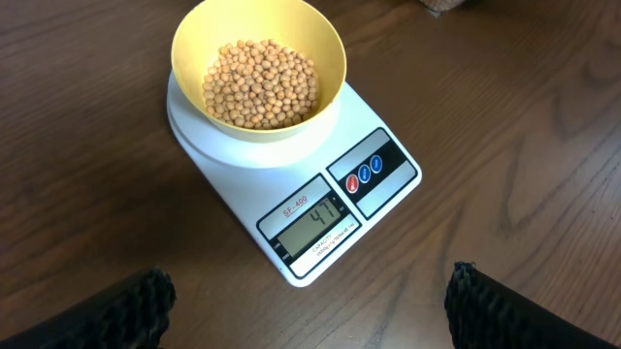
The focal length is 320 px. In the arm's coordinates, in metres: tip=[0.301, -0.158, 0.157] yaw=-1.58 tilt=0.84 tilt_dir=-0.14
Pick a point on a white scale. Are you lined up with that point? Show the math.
White scale: at (243, 184)
Spot straight below the gripper: (281, 294)
Gap right in the image ≈ -0.035 m
Gap up in the image ≈ 0.081 m
Image right, in the arm's axes = (cos(yaw), sin(yaw)) = (cos(-1.58), sin(-1.58)) = (-0.009, -1.000)
Image up, in the arm's axes = (-sin(yaw), cos(yaw)) = (1.000, -0.009)
Move = gap right × image right + gap up × image up = -0.035 × (-0.009, -1.000) + 0.081 × (1.000, -0.009) = (0.081, 0.034) m
Target = tip + move = (0.301, -0.158) + (0.081, 0.034) = (0.382, -0.124) m
Length of the move = √(0.081² + 0.034²) = 0.088 m
Lined up (within 0.02 m)? 0.088 ≥ 0.02, so no
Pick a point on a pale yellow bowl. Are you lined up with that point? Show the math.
Pale yellow bowl: at (328, 48)
Spot straight below the gripper: (281, 294)
Gap right in the image ≈ 0.025 m
Gap up in the image ≈ 0.180 m
Image right, in the arm's axes = (cos(yaw), sin(yaw)) = (cos(-1.58), sin(-1.58)) = (-0.009, -1.000)
Image up, in the arm's axes = (-sin(yaw), cos(yaw)) = (1.000, -0.009)
Move = gap right × image right + gap up × image up = 0.025 × (-0.009, -1.000) + 0.180 × (1.000, -0.009) = (0.180, -0.027) m
Target = tip + move = (0.301, -0.158) + (0.180, -0.027) = (0.481, -0.185) m
Length of the move = √(0.180² + (-0.027)²) = 0.182 m
Lined up (within 0.02 m)? 0.182 ≥ 0.02, so no
